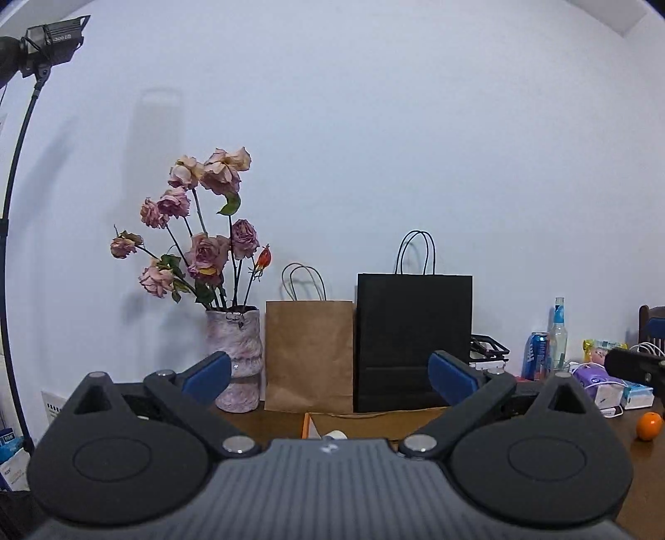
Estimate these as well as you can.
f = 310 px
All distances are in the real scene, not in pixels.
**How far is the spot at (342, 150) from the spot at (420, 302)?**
It's about 0.430 metres.

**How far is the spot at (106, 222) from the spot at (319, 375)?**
It's about 0.781 metres.

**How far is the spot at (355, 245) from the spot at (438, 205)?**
It's about 0.242 metres.

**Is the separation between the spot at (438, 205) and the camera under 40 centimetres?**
No

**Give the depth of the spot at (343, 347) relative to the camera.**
Roughly 0.684 metres from the viewpoint.

